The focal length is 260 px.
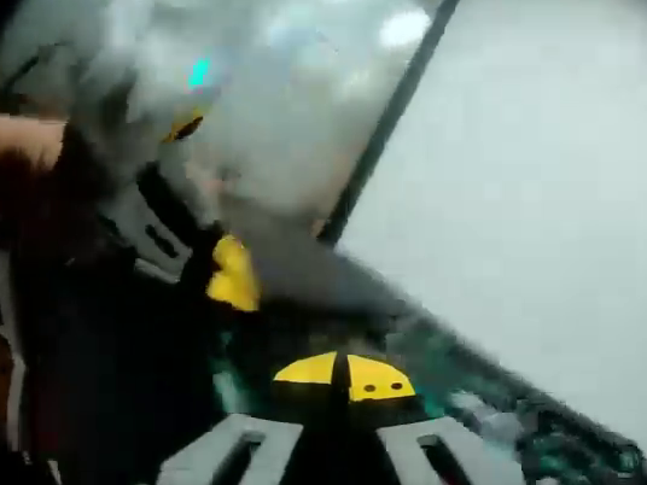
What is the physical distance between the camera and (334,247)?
900mm

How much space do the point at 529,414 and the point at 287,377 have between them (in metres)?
0.332

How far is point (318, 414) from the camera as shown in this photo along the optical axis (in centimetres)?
6.3

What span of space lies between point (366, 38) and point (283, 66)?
33.9 cm

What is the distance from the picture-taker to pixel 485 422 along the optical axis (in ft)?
0.522

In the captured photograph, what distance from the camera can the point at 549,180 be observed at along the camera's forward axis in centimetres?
42.2

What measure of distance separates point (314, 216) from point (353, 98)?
442 millimetres

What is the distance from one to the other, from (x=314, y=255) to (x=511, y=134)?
641 millimetres

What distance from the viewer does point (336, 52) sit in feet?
2.125

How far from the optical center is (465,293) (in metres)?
0.546

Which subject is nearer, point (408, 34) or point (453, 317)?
point (453, 317)

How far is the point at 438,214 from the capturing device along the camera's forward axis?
2.109 ft

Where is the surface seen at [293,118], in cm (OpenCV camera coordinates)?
(-9.4, -36.9, 69.9)

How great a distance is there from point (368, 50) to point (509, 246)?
775 mm

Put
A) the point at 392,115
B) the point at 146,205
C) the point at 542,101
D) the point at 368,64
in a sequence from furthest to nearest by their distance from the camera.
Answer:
the point at 392,115 → the point at 368,64 → the point at 542,101 → the point at 146,205

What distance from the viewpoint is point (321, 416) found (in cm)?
6.2

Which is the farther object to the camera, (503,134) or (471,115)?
(471,115)

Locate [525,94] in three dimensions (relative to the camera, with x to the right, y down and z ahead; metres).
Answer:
(0.575, -0.432, 0.468)

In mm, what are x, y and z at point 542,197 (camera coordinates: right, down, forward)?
(519, -107, 435)

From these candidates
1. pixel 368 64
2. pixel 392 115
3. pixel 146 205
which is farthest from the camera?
pixel 392 115

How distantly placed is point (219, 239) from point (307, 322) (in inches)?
4.78

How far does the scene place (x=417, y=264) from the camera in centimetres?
66.3

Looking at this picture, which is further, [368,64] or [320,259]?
[368,64]
